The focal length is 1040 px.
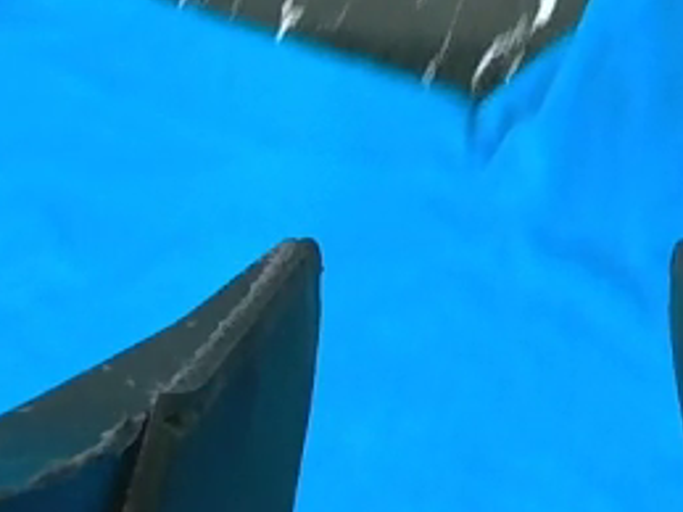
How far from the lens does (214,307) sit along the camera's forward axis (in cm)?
12.1

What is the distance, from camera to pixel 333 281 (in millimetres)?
364

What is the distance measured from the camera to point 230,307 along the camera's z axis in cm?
12.0

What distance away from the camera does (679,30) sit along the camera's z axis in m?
0.290

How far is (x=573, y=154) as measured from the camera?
0.315 meters

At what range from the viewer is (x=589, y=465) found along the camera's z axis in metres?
0.316

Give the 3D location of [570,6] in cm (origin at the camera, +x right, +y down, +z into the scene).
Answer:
(7.4, -8.0, 32.3)

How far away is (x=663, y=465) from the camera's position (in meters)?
0.304

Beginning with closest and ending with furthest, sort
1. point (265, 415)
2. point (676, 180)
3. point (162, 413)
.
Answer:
point (162, 413) → point (265, 415) → point (676, 180)

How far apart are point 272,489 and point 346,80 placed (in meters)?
0.256

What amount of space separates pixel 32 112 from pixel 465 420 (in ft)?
0.738

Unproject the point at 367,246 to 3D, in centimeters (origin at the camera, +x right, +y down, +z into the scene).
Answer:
(1.0, -0.4, 35.8)

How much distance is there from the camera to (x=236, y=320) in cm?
11.5

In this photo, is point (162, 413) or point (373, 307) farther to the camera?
point (373, 307)

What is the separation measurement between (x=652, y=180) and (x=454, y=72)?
8.0 centimetres

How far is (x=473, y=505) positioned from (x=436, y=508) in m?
0.013

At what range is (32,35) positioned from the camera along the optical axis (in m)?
0.443

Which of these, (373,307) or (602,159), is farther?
(373,307)

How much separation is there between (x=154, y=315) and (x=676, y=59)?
0.216 meters

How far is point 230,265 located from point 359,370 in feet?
0.215

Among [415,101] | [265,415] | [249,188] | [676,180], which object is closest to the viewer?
[265,415]

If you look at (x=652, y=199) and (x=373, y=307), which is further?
(x=373, y=307)

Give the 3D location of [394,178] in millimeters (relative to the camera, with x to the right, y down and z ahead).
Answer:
(18, -27, 354)
